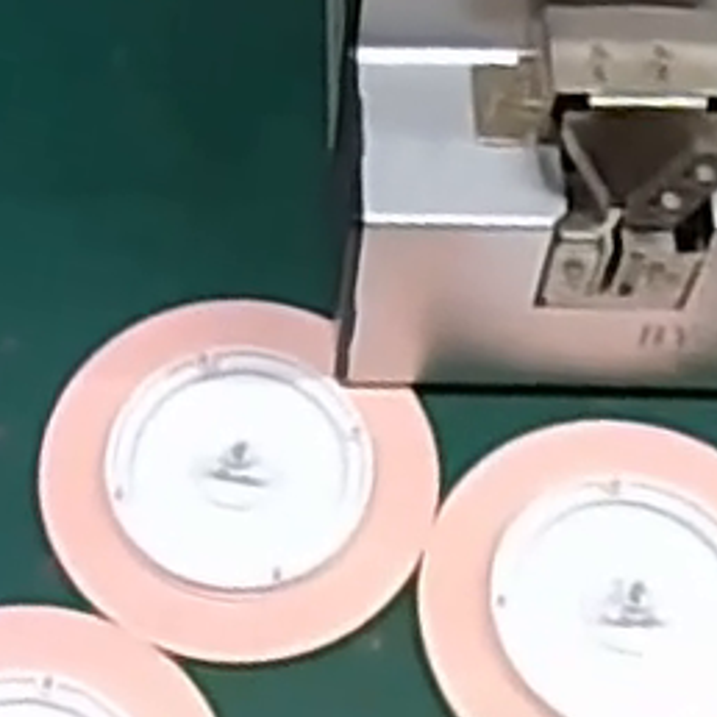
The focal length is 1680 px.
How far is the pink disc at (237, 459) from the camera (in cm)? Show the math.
Endpoints: (36, 481), (440, 481)
True size ≈ 10.6 cm
Apparent size = 440 − 36 = 404 px
Depth = focal length × true size ÷ apparent size = 1680 × 10.6 ÷ 404 = 44.1 cm
